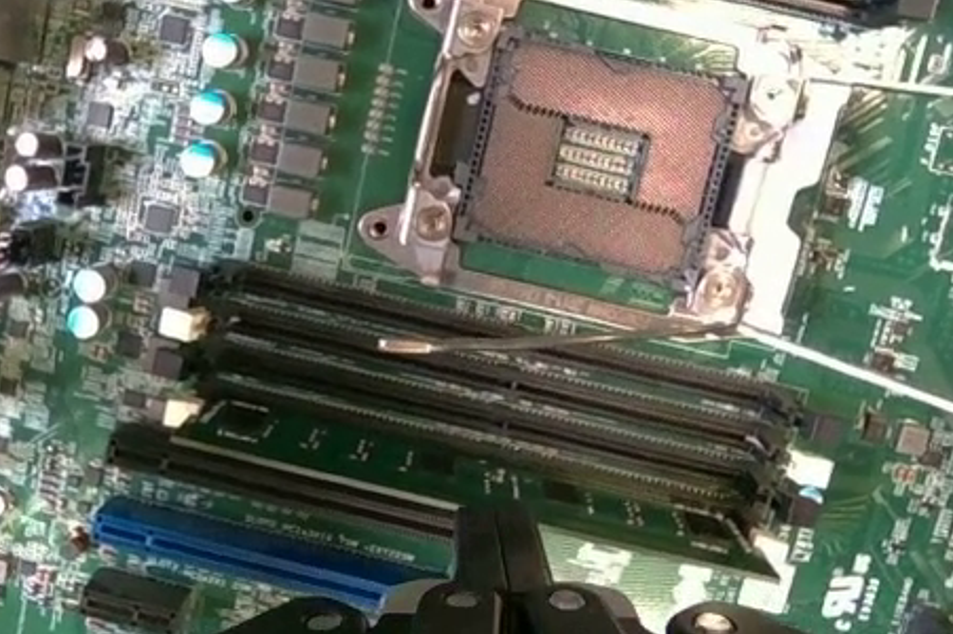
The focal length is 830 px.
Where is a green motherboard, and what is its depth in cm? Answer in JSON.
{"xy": [939, 225], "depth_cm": 19.8}
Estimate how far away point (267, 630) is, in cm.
9.5
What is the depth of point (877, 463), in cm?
20.5
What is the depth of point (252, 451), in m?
0.18
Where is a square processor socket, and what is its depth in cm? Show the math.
Location: (601, 151)
Edge pixels: (480, 135), (720, 183)
Size in the image = √((720 - 480)² + (183 - 135)²) = 245 px
Real size ≈ 5.8 cm
Distance = focal length × real size / size in the image = 830 × 5.8 / 245 = 19.6 cm
